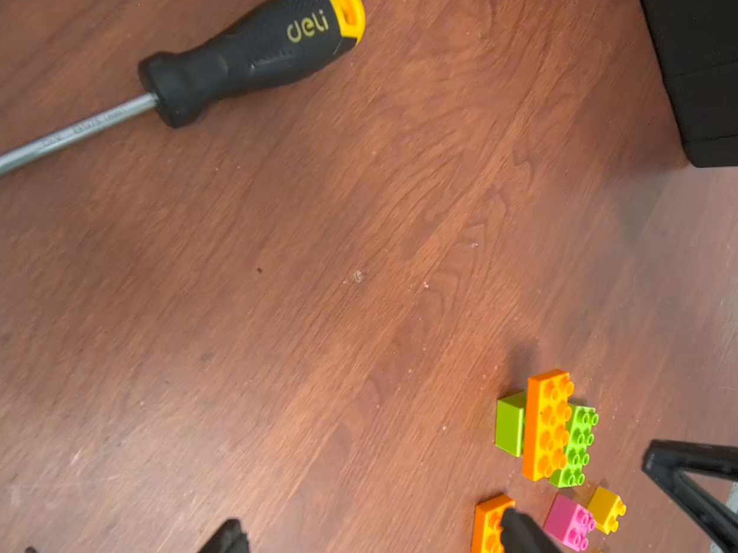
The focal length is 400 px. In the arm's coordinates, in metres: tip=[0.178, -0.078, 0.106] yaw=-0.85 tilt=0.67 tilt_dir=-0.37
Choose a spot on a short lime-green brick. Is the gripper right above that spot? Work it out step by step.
Short lime-green brick: at (509, 424)
Spot straight below the gripper: (247, 383)
Gap right in the image ≈ 0.168 m
Gap up in the image ≈ -0.060 m
Image right, in the arm's axes = (cos(yaw), sin(yaw)) = (cos(-0.85), sin(-0.85)) = (0.660, -0.751)
Image up, in the arm's axes = (-sin(yaw), cos(yaw)) = (0.751, 0.660)
Move = gap right · image right + gap up · image up = 0.168 · (0.660, -0.751) + (-0.060) · (0.751, 0.660) = (0.066, -0.166) m
Target = tip + move = (0.178, -0.078) + (0.066, -0.166) = (0.244, -0.244) m
Distance to move = √(0.066² + (-0.166)²) = 0.179 m
Lined up (within 0.02 m)? 0.179 ≥ 0.02, so no
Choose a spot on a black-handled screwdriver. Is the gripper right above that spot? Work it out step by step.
Black-handled screwdriver: at (251, 53)
Spot straight below the gripper: (247, 383)
Gap right in the image ≈ 0.002 m
Gap up in the image ≈ 0.122 m
Image right, in the arm's axes = (cos(yaw), sin(yaw)) = (cos(-0.85), sin(-0.85)) = (0.660, -0.751)
Image up, in the arm's axes = (-sin(yaw), cos(yaw)) = (0.751, 0.660)
Move = gap right · image right + gap up · image up = 0.002 · (0.660, -0.751) + 0.122 · (0.751, 0.660) = (0.093, 0.079) m
Target = tip + move = (0.178, -0.078) + (0.093, 0.079) = (0.271, 0.001) m
Distance to move = √(0.093² + 0.079²) = 0.122 m
Lined up (within 0.02 m)? 0.122 ≥ 0.02, so no
